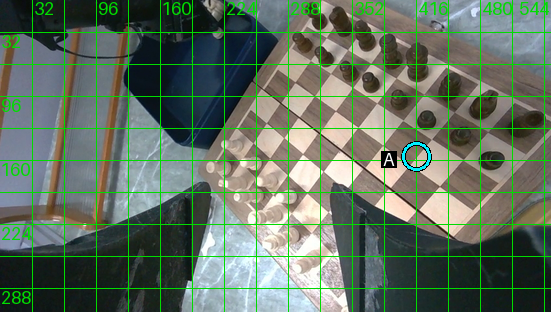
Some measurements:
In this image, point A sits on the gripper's right.
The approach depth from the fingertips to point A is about 3.3 in.
